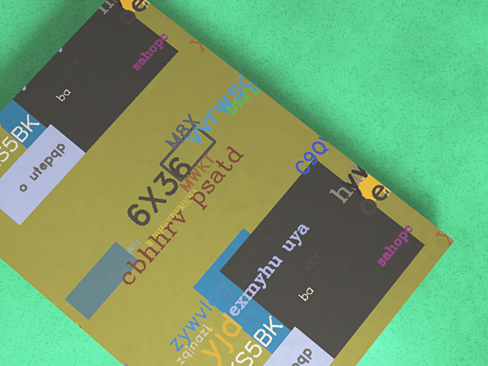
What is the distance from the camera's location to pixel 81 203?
1.558 ft

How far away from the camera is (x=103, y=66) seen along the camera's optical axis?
0.494m

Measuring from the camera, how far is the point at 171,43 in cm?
49.7

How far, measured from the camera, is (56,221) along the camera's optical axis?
472mm

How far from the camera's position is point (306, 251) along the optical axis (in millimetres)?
468

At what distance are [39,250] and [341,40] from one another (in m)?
0.203

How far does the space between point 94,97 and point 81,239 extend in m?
0.077

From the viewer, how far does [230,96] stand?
19.28 inches

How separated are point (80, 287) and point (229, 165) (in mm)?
99

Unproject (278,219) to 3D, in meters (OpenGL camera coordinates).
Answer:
(0.018, -0.019, -0.472)

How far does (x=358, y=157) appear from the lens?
499 millimetres

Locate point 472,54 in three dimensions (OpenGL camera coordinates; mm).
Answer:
(128, 72, -514)

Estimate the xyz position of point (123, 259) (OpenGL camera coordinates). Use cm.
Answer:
(-6.2, -3.9, -46.7)

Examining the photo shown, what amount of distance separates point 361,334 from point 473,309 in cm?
6.5

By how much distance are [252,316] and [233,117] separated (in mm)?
106

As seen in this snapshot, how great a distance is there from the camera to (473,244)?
0.487 meters

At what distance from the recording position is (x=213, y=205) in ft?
1.557

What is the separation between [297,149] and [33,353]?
0.174m
